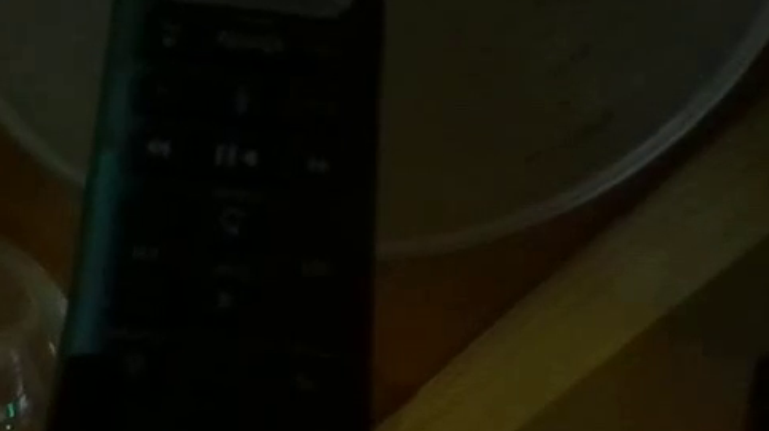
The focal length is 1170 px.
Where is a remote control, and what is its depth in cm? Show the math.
Location: (217, 331)
Endpoints: (105, 70), (379, 82)
Apparent size = sqrt((379 - 105)^2 + (82 - 70)^2) = 274 px
Actual size ≈ 4.6 cm
Distance from the camera = focal length * actual size / apparent size = 1170 * 4.6 / 274 = 19.6 cm
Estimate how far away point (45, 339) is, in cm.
37.3
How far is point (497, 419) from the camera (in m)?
0.363
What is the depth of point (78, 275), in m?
0.191
